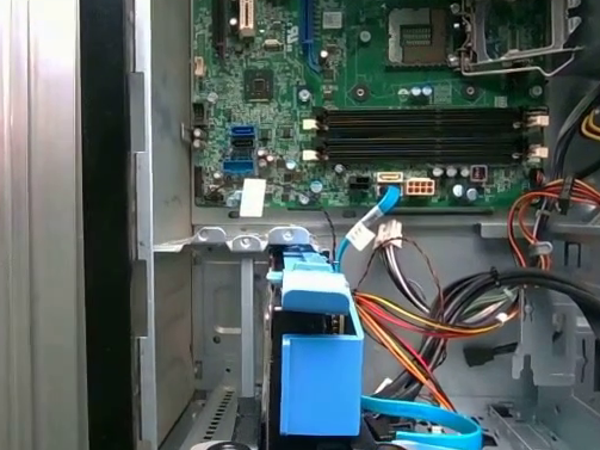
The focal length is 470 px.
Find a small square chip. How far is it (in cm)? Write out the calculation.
Position in the image: (258, 80)
Opposite edges: (258, 69), (258, 102)
Size in pixels = 102 − 69 = 33 px
True size ≈ 2.3 cm
Distance from the camera = focal length × true size ÷ size in pixels = 470 × 2.3 ÷ 33 = 32.8 cm
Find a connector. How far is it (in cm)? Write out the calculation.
Position in the image: (418, 187)
Opposite edges: (404, 187), (435, 187)
Size in pixels = 435 − 404 = 31 px
True size ≈ 2.1 cm
Distance from the camera = focal length × true size ÷ size in pixels = 470 × 2.1 ÷ 31 = 31.8 cm
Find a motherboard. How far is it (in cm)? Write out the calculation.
Position in the image: (362, 68)
Opposite edges: (194, 75), (544, 77)
Size in pixels = √((544 − 194)² + (77 − 75)²) = 350 px
True size ≈ 24.3 cm
Distance from the camera = focal length × true size ÷ size in pixels = 470 × 24.3 ÷ 350 = 32.6 cm
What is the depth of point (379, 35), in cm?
33.0
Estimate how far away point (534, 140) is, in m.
0.307
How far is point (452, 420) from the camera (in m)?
0.227
